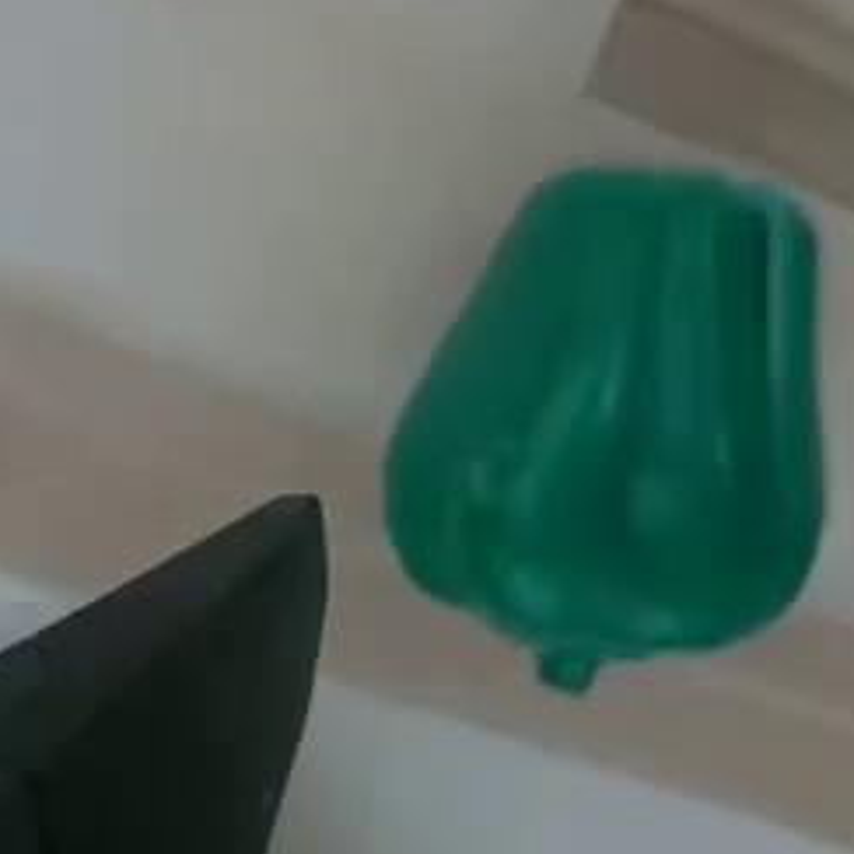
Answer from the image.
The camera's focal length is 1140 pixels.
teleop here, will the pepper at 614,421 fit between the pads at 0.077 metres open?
yes
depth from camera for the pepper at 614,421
0.111 metres
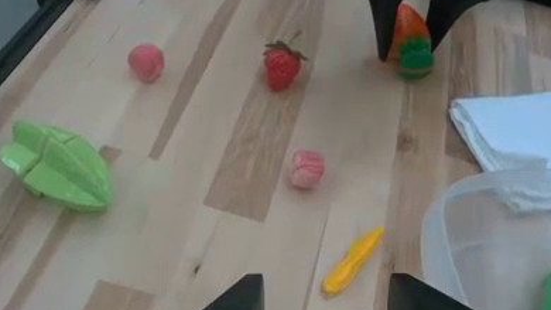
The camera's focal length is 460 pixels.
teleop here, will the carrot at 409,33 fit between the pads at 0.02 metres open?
no
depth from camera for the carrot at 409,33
0.429 metres
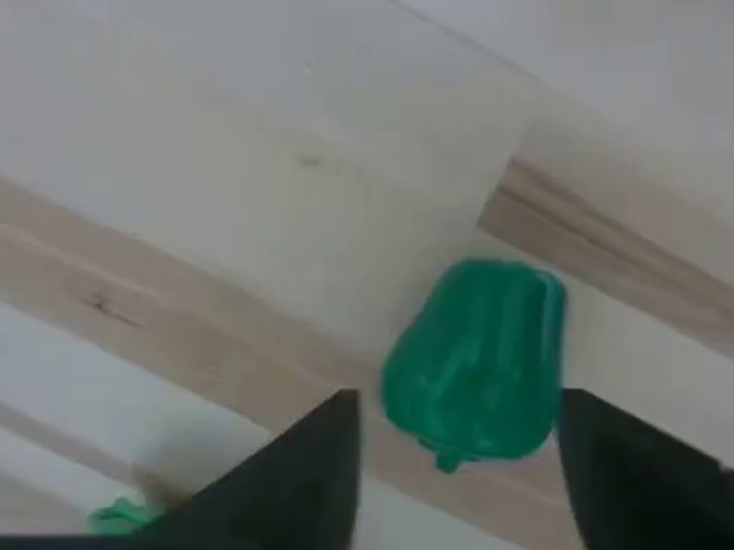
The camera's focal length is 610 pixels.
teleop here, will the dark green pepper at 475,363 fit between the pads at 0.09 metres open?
yes
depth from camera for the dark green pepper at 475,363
0.146 metres
